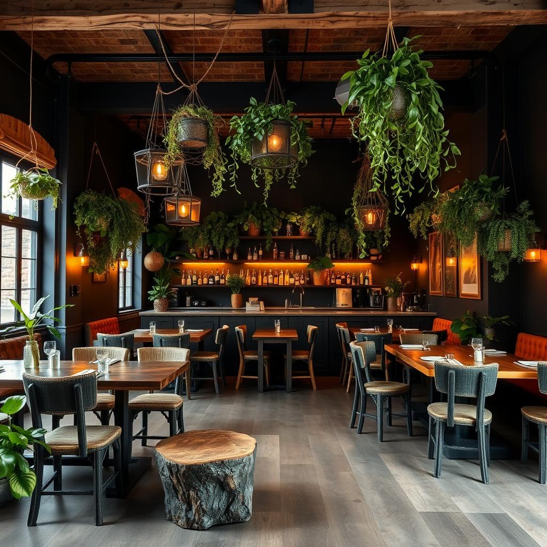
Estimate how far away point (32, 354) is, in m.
3.938
